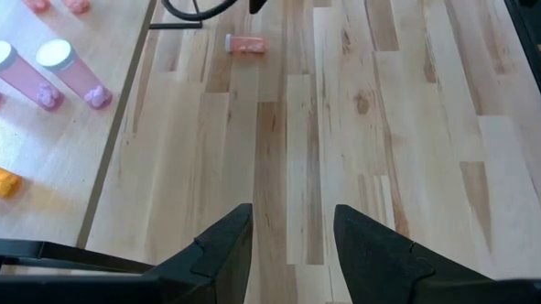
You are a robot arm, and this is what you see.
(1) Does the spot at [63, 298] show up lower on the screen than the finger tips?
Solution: Yes.
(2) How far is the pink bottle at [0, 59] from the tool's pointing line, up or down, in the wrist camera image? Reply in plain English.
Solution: It's 56 millimetres up.
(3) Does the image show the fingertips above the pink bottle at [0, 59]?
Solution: No.
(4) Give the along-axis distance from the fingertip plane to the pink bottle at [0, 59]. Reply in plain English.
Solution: Close to 241 millimetres.
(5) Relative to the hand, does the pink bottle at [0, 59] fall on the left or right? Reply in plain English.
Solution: Left.
